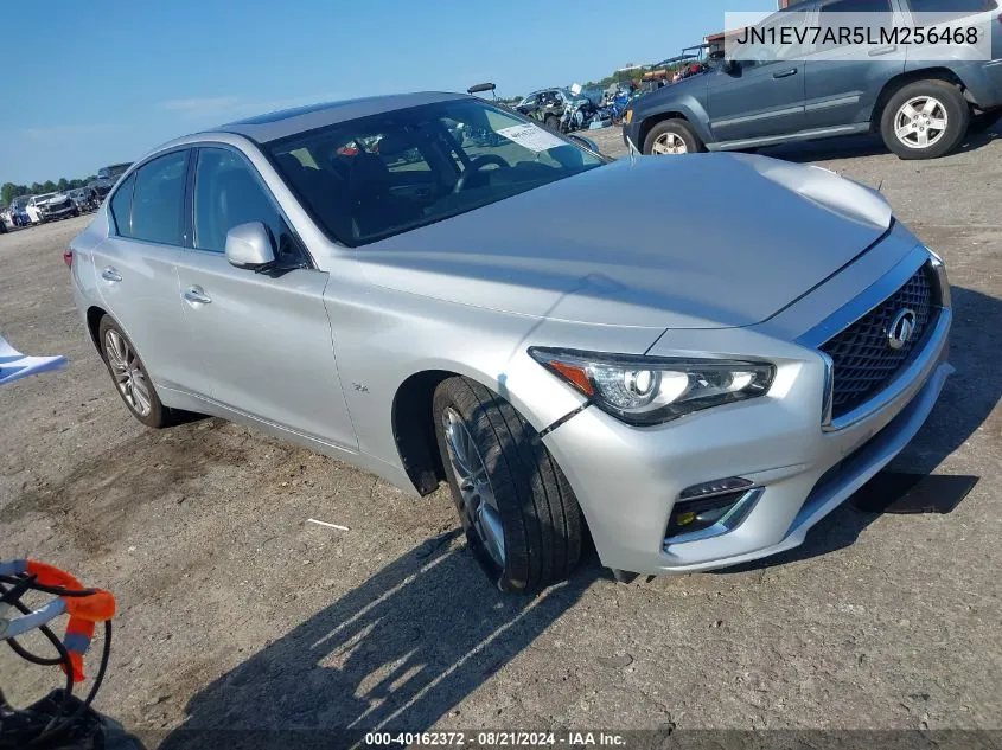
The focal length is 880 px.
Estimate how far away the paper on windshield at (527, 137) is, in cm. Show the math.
Endpoints: (496, 132), (566, 144)
True span ≈ 35.9 cm
Apparent span = √((566 - 496)² + (144 - 132)²) = 71 px
Distance from the camera = focal length · true span / apparent span = 880 · 35.9 / 71 = 445.0 cm
